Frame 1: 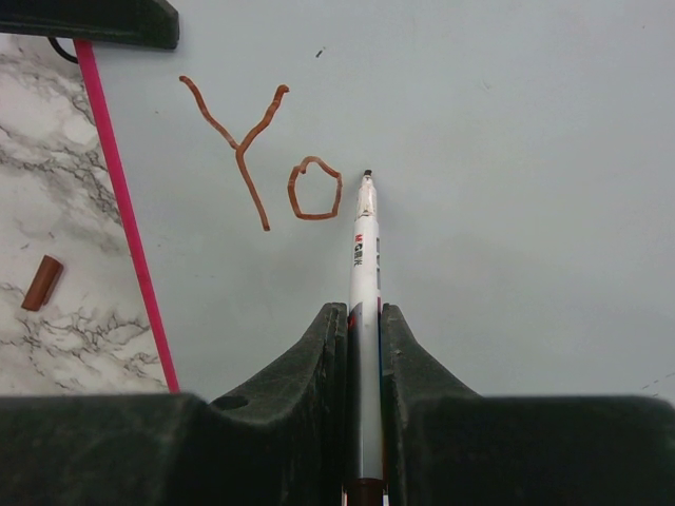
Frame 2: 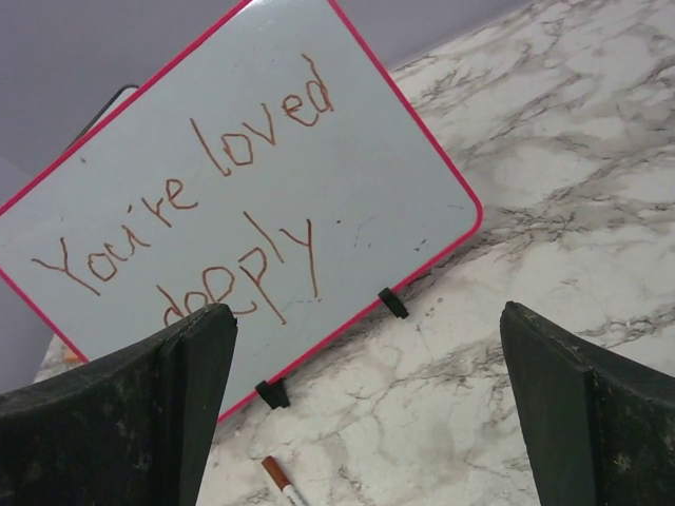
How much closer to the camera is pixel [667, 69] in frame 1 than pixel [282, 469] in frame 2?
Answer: 274 millimetres.
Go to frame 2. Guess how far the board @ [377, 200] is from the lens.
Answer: About 441 millimetres.
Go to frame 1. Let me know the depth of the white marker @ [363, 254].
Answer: About 159 millimetres.
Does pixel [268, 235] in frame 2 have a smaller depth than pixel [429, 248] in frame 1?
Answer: Nope.
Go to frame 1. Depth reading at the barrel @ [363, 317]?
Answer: About 130 millimetres.
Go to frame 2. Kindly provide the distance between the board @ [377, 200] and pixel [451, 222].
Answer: About 76 millimetres.
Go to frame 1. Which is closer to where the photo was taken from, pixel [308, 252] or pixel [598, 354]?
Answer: Pixel [308, 252].
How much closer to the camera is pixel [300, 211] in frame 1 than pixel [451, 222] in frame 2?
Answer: 227 millimetres.
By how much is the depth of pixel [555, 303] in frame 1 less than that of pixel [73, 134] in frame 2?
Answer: 647 millimetres.
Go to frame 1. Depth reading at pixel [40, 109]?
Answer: About 426 millimetres.
